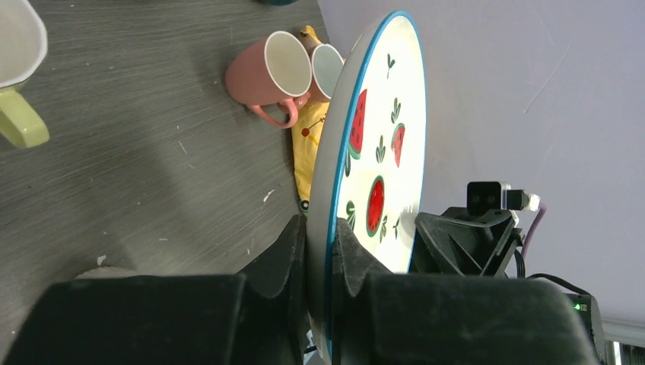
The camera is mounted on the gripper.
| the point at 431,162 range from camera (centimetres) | 67 |
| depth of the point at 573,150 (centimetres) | 53 |
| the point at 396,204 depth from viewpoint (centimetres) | 27 |
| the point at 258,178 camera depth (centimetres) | 49 |
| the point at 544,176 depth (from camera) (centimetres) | 57 |
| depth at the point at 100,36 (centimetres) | 34 |
